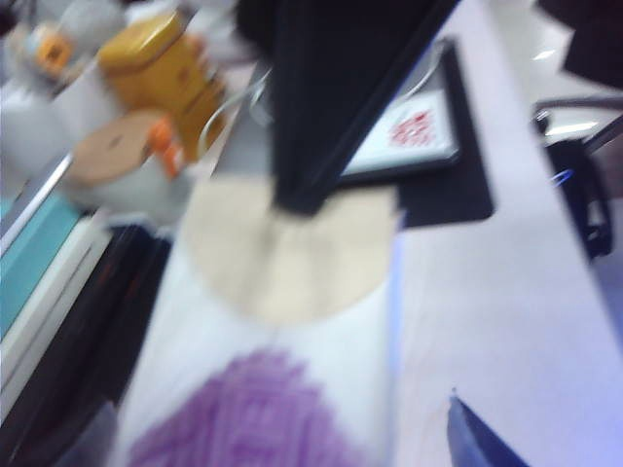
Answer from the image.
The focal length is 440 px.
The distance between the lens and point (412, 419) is 9.8 inches.
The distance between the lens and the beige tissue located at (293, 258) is 3.6 inches.
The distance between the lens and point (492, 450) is 3.2 inches.
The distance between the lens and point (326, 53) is 4.2 inches.
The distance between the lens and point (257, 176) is 16.2 inches.
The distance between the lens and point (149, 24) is 17.7 inches.
